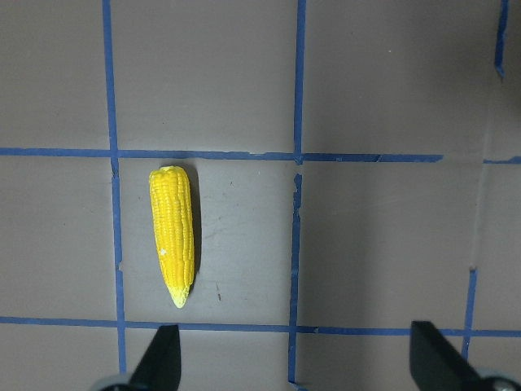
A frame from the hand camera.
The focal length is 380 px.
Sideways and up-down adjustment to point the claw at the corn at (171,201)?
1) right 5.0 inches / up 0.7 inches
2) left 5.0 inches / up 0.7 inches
2
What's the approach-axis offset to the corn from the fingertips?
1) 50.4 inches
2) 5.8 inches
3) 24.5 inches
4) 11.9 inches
4
